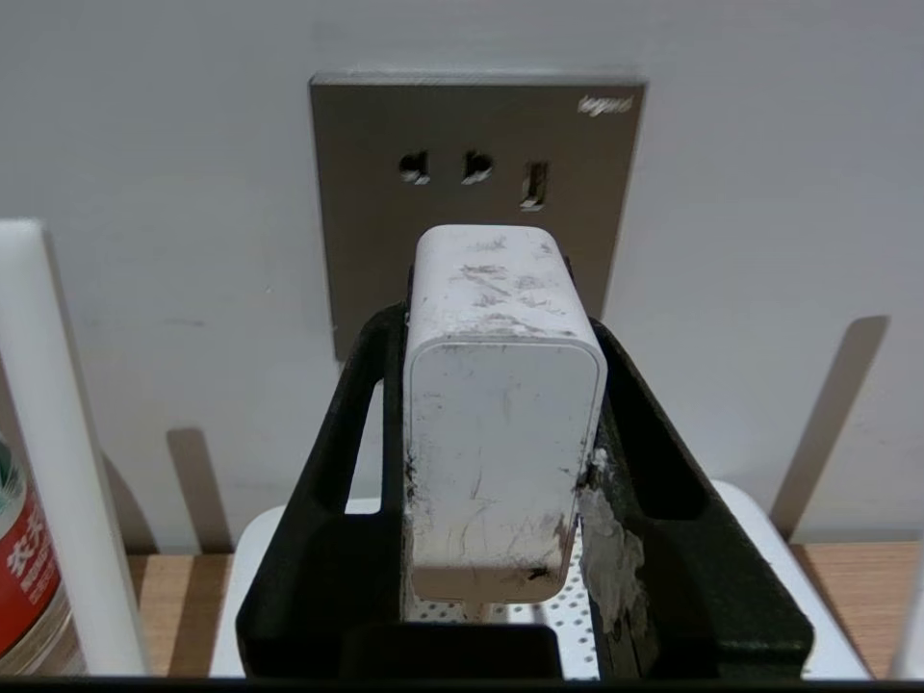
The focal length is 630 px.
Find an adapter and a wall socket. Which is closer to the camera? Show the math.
Adapter: pixel (500, 424), depth ≈ 9.5 cm
Wall socket: pixel (477, 203), depth ≈ 18.5 cm
Comparison: 9.5 < 18.5
Closer: adapter
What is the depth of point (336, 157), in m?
0.173
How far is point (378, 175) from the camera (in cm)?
17.7
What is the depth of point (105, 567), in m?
0.152
